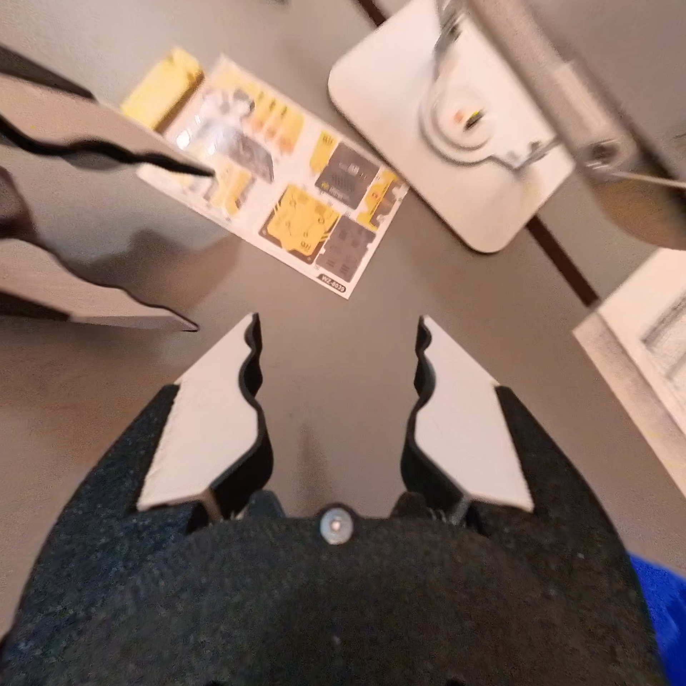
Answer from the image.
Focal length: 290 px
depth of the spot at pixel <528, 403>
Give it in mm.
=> Approximately 273 mm
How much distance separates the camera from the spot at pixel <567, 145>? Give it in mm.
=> Approximately 143 mm
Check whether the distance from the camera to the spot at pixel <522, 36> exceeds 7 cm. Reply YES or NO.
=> YES
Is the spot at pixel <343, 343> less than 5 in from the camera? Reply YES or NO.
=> NO
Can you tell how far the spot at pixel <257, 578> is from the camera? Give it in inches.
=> Approximately 1.8 in
